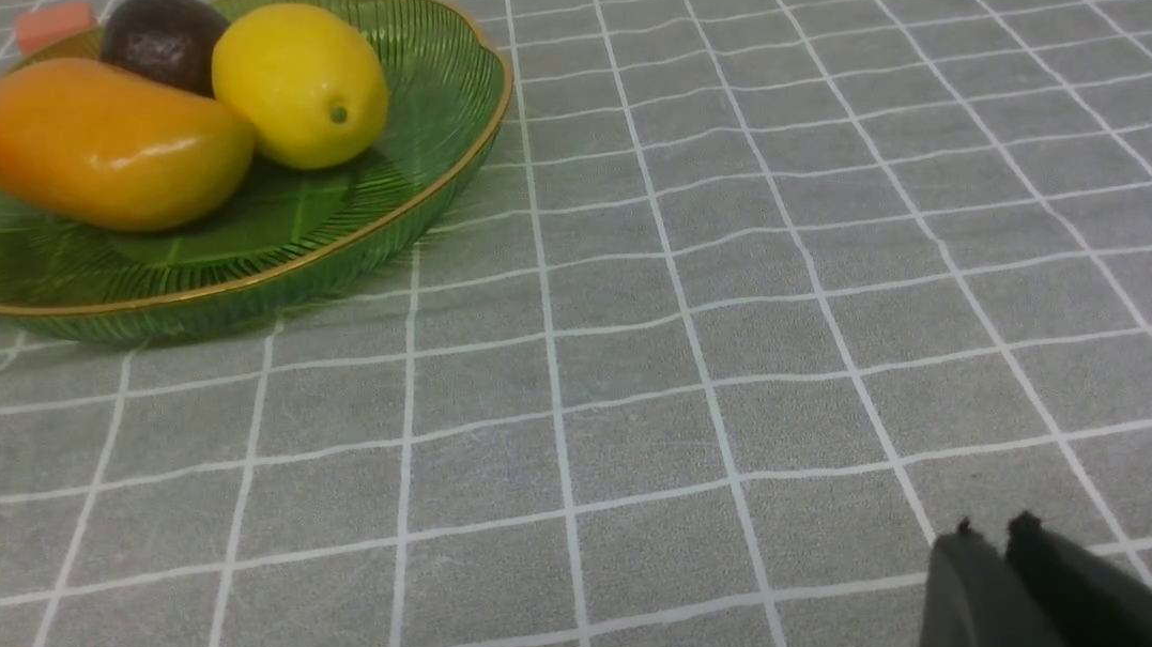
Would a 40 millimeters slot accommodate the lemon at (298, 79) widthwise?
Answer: No.
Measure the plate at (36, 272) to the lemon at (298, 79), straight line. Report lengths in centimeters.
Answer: They're about 12.6 centimeters apart.
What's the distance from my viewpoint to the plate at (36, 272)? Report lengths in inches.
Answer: 14.8 inches or so.
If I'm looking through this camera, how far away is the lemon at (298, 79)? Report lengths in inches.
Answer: Roughly 14.6 inches.
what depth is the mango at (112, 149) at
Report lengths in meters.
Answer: Approximately 0.348 meters.
